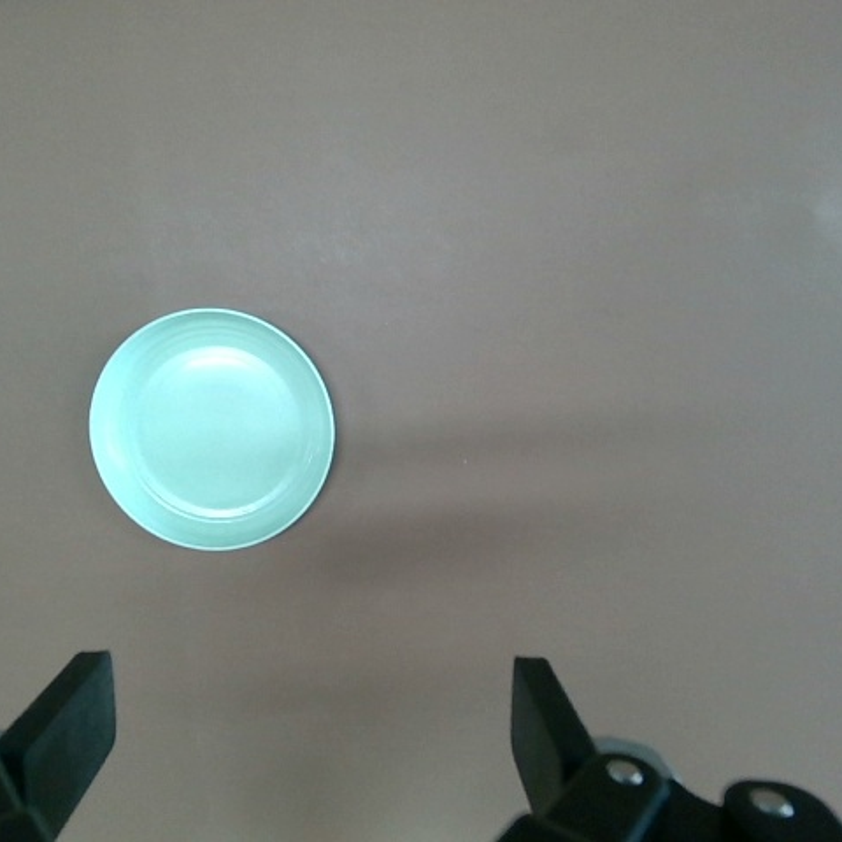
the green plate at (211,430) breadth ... 7.9 in
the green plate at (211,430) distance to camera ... 22.4 in
